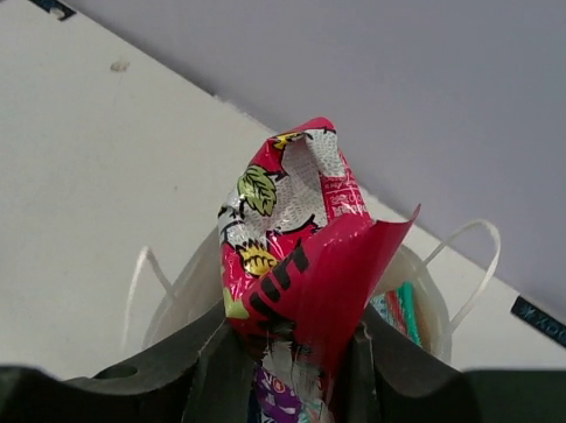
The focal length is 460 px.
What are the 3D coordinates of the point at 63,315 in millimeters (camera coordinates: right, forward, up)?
(-264, 564, -126)

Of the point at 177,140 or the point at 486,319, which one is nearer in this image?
the point at 486,319

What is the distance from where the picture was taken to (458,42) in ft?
1.438

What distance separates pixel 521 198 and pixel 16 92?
74.9 cm

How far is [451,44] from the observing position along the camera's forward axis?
0.445 meters

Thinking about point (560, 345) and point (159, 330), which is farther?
point (560, 345)

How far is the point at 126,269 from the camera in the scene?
23.58 inches

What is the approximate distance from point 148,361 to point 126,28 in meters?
0.837

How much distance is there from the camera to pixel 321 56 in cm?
56.9

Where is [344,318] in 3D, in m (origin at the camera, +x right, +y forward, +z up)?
(0.013, 0.095, -0.023)

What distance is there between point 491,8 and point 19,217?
0.614 metres

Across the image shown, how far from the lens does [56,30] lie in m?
0.833

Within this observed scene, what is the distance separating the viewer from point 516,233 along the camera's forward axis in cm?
54.8

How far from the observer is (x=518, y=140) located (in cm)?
46.3

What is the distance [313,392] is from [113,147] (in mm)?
657

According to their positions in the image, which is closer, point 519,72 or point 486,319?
point 519,72

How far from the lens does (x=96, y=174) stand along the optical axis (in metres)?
0.677

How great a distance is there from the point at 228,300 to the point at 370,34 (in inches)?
18.09

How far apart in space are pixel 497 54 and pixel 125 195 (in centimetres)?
50.0

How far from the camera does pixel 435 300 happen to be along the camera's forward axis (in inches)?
12.50

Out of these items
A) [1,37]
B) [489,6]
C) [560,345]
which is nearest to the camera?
[489,6]

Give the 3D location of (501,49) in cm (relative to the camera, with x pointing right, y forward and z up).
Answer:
(20.2, 41.4, 15.0)

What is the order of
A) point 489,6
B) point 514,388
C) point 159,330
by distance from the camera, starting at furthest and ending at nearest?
1. point 489,6
2. point 159,330
3. point 514,388
